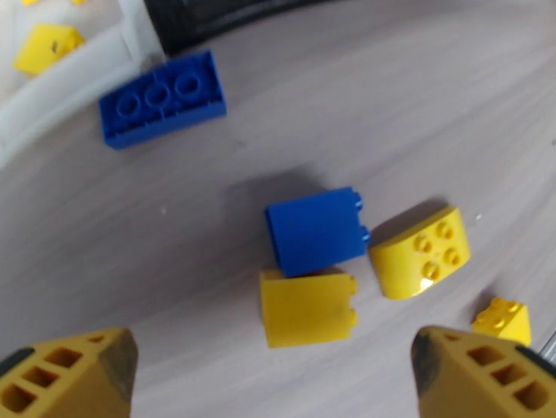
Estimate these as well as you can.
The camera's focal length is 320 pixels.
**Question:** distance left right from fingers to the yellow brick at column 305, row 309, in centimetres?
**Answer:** right by 1.5 cm

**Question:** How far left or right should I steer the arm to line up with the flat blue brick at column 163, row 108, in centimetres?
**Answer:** left by 5.3 cm

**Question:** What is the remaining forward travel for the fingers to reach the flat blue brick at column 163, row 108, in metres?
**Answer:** 0.095 m

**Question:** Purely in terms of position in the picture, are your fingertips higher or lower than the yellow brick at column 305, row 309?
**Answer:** lower

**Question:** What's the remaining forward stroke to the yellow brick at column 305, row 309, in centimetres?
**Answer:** 3.7 cm

